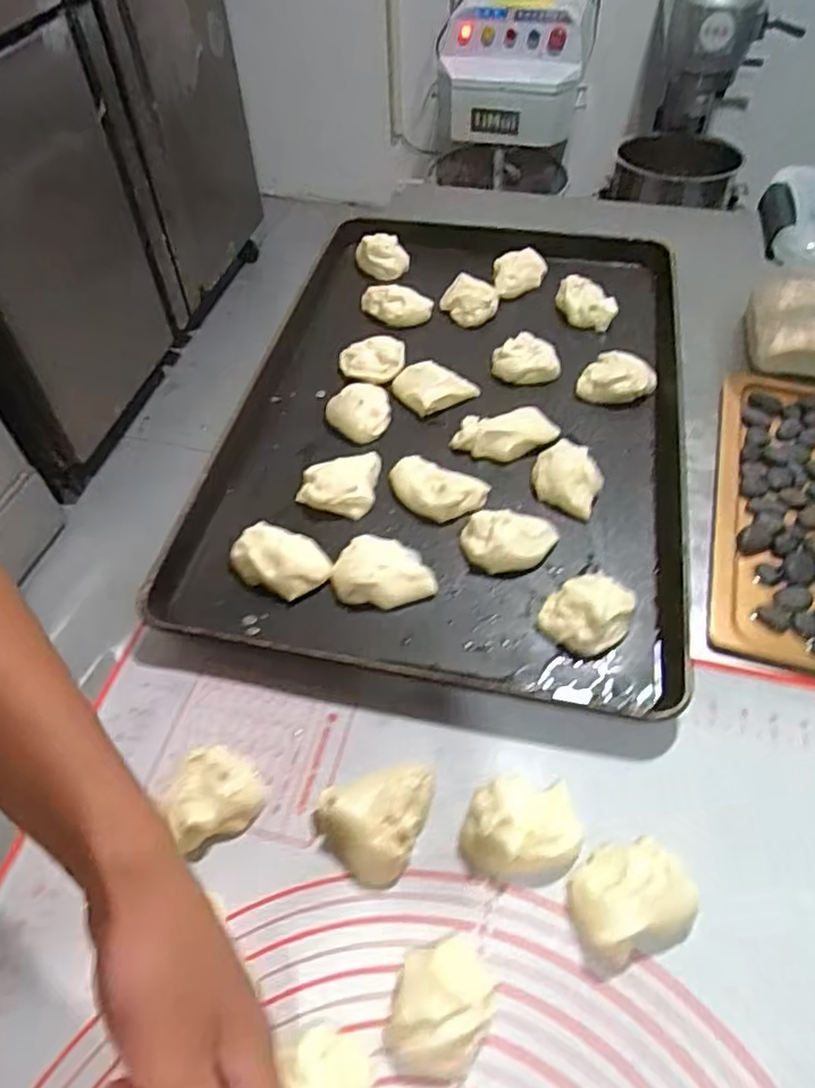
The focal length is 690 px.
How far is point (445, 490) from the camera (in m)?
0.584
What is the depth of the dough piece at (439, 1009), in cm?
36.5
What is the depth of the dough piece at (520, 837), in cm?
42.0
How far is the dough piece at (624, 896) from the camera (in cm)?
39.6
